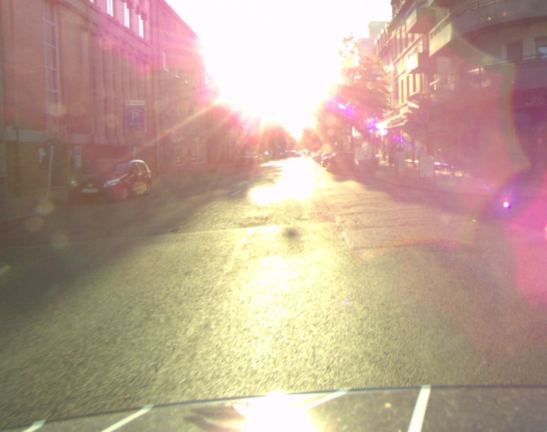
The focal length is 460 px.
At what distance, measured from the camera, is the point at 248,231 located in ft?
34.0

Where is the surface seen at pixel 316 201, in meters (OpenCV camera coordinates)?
(1.51, -0.46, 15.53)

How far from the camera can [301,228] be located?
407 inches

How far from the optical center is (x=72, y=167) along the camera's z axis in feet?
83.4

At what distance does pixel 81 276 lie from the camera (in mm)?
7745

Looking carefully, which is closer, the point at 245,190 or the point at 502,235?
the point at 502,235

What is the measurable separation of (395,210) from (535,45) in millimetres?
11408

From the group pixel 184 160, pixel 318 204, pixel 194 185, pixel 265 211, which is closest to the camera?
pixel 265 211

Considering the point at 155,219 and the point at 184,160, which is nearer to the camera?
the point at 155,219

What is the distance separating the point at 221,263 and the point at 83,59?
2210cm

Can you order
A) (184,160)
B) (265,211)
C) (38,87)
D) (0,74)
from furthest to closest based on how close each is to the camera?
1. (184,160)
2. (38,87)
3. (0,74)
4. (265,211)

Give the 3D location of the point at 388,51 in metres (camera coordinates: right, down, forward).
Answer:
(11.42, -16.61, 44.68)

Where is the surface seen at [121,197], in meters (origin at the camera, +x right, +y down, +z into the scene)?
(-4.96, -0.79, 19.18)

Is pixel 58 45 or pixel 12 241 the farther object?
pixel 58 45

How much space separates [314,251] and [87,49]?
2297 cm

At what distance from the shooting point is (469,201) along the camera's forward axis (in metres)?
13.8

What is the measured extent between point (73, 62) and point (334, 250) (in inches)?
853

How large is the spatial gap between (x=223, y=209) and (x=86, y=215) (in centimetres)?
399

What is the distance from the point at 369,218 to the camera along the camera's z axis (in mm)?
10939

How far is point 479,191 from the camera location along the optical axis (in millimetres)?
15763

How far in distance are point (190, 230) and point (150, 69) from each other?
1108 inches

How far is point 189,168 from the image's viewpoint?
1849 inches

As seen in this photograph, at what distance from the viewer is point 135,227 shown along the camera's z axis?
40.4 ft
